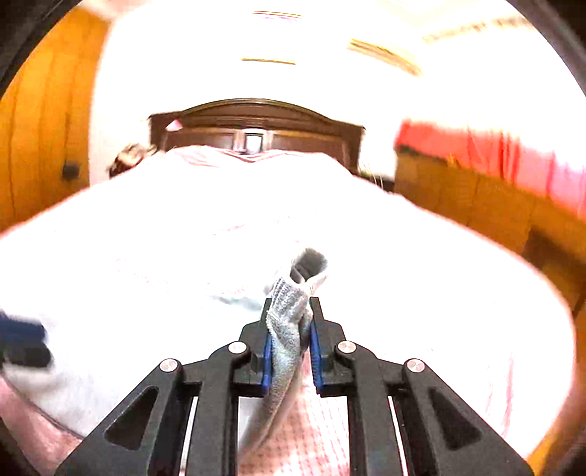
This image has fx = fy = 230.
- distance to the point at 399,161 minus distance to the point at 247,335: 194 centimeters
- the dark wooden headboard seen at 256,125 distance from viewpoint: 185 centimeters
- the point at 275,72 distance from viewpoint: 167 centimeters
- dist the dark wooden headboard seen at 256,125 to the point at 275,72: 58 centimeters
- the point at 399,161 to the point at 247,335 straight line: 241 centimeters
